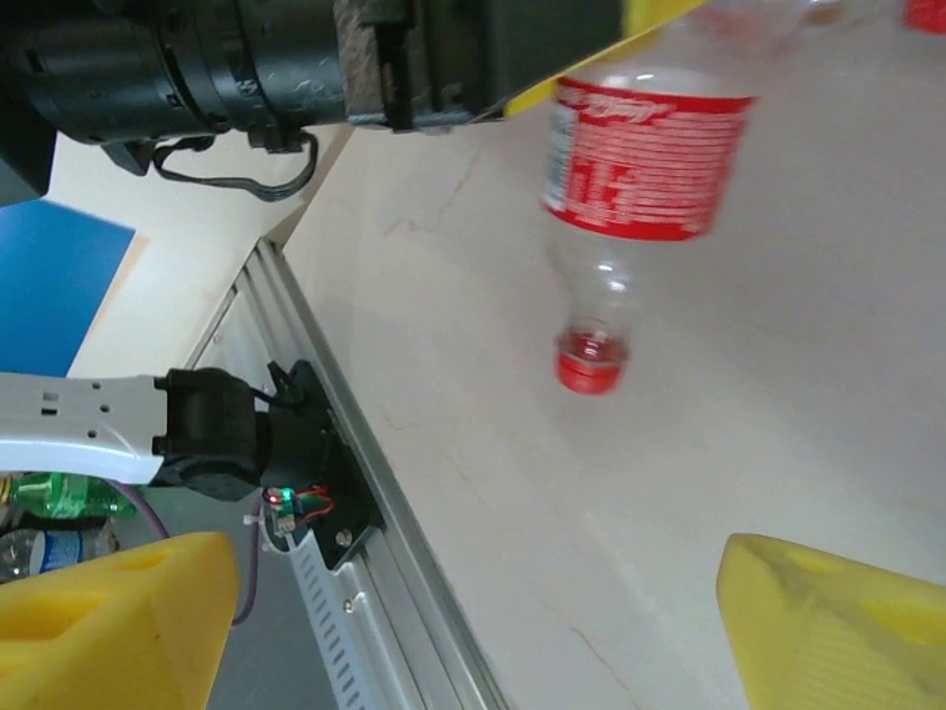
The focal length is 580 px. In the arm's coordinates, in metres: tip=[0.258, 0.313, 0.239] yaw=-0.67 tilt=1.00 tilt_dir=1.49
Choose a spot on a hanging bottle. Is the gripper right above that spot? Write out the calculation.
Hanging bottle: pixel (643, 147)
Where the gripper would land: (807, 550)
Error right in the picture ≈ 0.006 m, after correcting for the viewing angle (in raw pixels, the point is left of the landing spot)
Error up in the picture ≈ 0.116 m
Picture right, in the arm's axes = (cos(yaw), sin(yaw)) = (cos(-0.67), sin(-0.67)) = (0.784, -0.621)
Picture up, in the arm's axes = (-sin(yaw), cos(yaw)) = (0.621, 0.784)
Move = error right × picture right + error up × picture up = 0.006 × (0.784, -0.621) + 0.116 × (0.621, 0.784) = (0.077, 0.087) m
New position = tip + move = (0.258, 0.313) + (0.077, 0.087) = (0.335, 0.400) m
Length of the move = √(0.077² + 0.087²) = 0.116 m
Lined up (within 0.02 m)? 0.116 ≥ 0.02, so no
